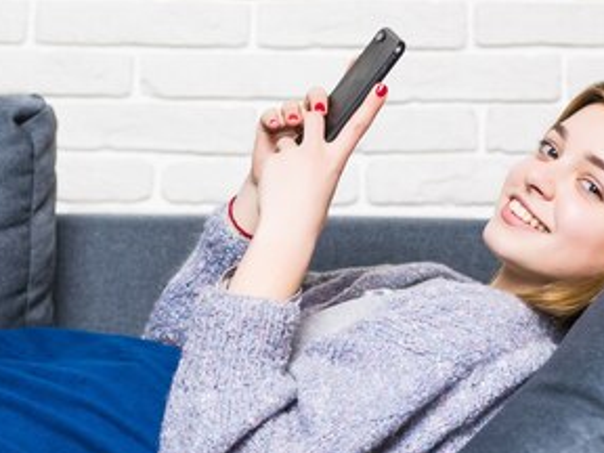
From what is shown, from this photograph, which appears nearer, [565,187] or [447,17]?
[565,187]

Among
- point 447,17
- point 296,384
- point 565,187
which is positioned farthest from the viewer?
point 447,17

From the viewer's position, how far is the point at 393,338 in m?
1.42

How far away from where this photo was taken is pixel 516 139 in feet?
6.97

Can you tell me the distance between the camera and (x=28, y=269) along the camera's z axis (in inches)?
71.3

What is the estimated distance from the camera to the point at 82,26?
2.14 m

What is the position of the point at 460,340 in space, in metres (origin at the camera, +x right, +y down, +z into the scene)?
(0.15, 0.11, 1.41)

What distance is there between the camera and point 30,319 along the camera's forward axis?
1.82 meters

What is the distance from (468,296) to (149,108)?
797 mm

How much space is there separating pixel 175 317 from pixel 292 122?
0.91 feet

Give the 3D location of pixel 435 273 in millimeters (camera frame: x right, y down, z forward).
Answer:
(155, 55, 1693)

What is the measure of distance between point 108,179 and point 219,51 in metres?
0.25

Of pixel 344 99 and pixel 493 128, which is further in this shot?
pixel 493 128

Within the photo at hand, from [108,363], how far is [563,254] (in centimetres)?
51

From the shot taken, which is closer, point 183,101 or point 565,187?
point 565,187

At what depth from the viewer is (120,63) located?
214 centimetres

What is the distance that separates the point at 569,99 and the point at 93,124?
0.70 meters

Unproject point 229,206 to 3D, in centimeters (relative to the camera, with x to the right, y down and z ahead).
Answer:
(-9, -2, 176)

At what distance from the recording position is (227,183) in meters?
2.13

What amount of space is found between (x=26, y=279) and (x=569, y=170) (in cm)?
68

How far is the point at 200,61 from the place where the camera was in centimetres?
214

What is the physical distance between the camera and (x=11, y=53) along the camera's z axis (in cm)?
214

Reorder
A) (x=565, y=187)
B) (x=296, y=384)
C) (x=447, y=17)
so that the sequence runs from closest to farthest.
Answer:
(x=296, y=384)
(x=565, y=187)
(x=447, y=17)
